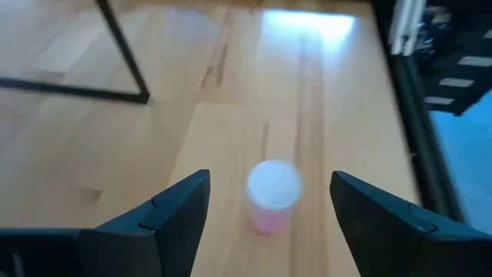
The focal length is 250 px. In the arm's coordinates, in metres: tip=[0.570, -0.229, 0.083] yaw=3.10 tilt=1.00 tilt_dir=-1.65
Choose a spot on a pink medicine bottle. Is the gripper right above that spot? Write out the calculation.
Pink medicine bottle: pixel (270, 201)
Going straight down, the gripper lands at: (267, 199)
Offset right in the image ≈ 0.002 m
Offset up in the image ≈ -0.002 m
Image right, in the arm's axes = (cos(yaw), sin(yaw)) = (cos(3.10), sin(3.10)) = (-0.999, 0.042)
Image up, in the arm's axes = (-sin(yaw), cos(yaw)) = (-0.042, -0.999)
Move = offset right * image right + offset up * image up = 0.002 * (-0.999, 0.042) + (-0.002) * (-0.042, -0.999) = (-0.002, 0.002) m
Goal = tip + move = (0.570, -0.229) + (-0.002, 0.002) = (0.568, -0.227) m
Distance to move = sqrt((-0.002)^2 + 0.002^2) = 0.003 m
Lined up (within 0.02 m)? 0.003 < 0.02, so yes
